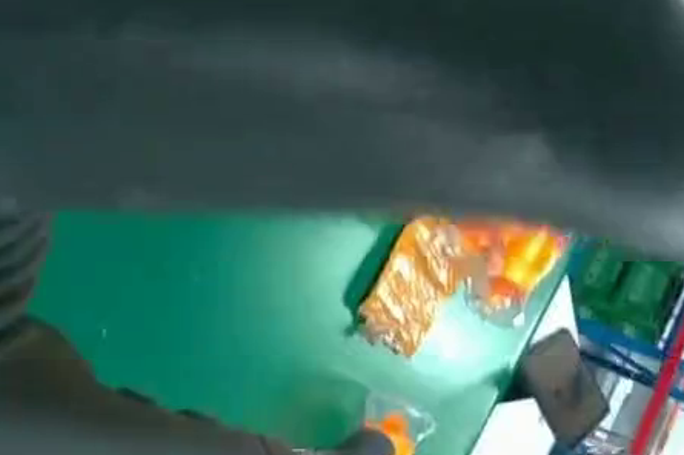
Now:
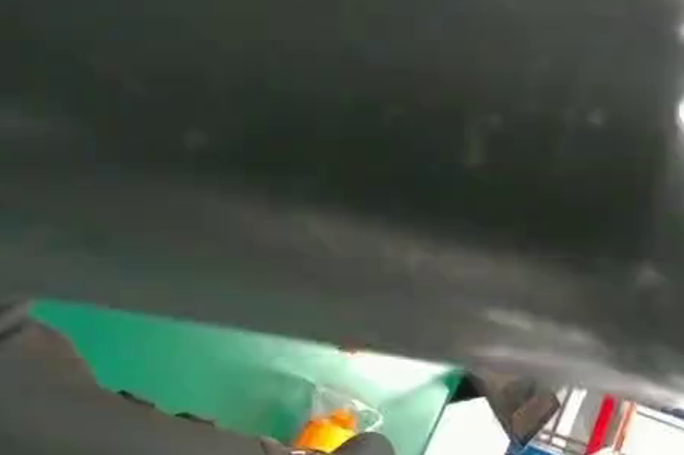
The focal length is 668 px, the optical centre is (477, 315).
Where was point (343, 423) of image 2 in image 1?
[395, 429]
